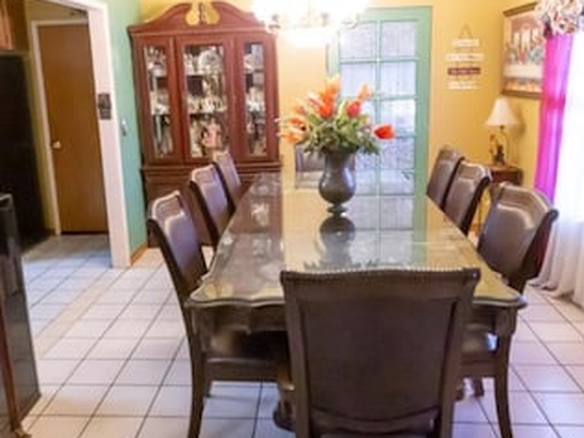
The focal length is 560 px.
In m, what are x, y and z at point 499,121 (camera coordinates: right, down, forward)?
(1.53, -0.73, 4.22)

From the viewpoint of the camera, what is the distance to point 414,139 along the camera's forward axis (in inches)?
188

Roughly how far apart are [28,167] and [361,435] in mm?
4301

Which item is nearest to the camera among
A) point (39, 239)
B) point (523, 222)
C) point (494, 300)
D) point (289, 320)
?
point (289, 320)

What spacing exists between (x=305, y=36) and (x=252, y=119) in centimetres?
163

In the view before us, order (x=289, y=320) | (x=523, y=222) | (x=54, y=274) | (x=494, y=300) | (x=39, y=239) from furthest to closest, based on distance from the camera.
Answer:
(x=39, y=239) > (x=54, y=274) > (x=523, y=222) > (x=494, y=300) > (x=289, y=320)

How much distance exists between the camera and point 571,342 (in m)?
3.06

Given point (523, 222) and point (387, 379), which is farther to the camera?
point (523, 222)

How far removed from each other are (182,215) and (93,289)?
77.1 inches

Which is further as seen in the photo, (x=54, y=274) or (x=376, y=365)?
(x=54, y=274)

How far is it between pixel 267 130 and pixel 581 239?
2395 millimetres

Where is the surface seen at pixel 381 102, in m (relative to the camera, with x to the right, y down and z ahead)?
(0.74, -0.98, 4.71)

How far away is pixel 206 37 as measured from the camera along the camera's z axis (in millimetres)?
4359

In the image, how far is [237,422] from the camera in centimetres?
242

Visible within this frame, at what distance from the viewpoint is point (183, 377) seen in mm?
2740

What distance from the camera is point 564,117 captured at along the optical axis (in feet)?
11.4

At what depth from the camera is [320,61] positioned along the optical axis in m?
4.58

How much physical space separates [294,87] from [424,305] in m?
3.52

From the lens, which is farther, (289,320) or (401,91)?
(401,91)

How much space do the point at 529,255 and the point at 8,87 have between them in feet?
14.0

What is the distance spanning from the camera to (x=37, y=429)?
7.78 ft

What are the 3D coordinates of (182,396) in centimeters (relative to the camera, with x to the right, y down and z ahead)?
(-51, 81, 259)

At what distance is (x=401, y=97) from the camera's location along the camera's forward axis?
15.4 feet
